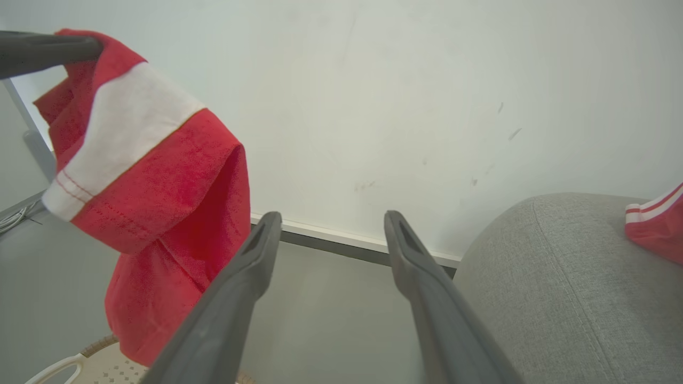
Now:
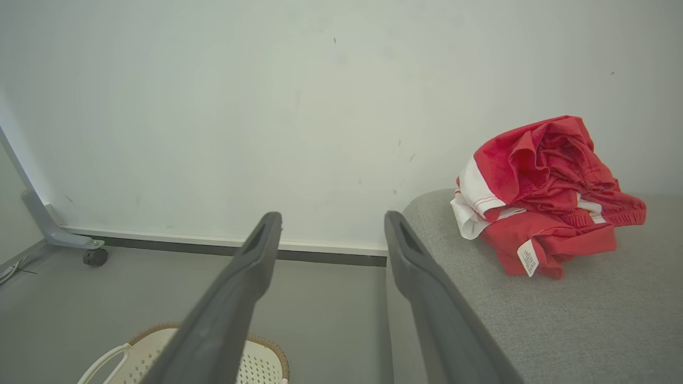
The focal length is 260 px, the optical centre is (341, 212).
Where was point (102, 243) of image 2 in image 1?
hidden
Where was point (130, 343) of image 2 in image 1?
[84, 354]
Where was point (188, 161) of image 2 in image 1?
hidden
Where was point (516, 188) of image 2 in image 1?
out of view
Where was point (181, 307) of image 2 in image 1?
hidden
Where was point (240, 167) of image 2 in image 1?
[264, 124]
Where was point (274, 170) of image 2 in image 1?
[307, 134]
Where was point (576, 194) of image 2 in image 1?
out of view
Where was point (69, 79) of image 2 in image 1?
out of view
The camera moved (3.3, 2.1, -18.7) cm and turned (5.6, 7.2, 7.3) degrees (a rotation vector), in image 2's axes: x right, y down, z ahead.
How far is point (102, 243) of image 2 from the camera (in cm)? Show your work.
In image 1: hidden, so can't triangulate
Estimated depth ~ 81.4 cm
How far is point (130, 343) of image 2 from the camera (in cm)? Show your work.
In image 1: (84, 354)
Lens distortion: too large to triangulate
Estimated depth ~ 43.9 cm
